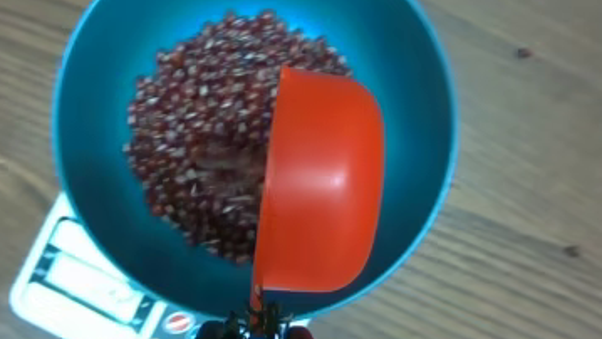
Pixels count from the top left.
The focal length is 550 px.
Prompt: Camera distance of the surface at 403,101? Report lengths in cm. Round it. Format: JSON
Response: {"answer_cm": 27}

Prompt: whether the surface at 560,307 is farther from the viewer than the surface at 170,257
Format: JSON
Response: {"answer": true}

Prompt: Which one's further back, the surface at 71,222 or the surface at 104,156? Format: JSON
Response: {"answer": "surface at 71,222"}

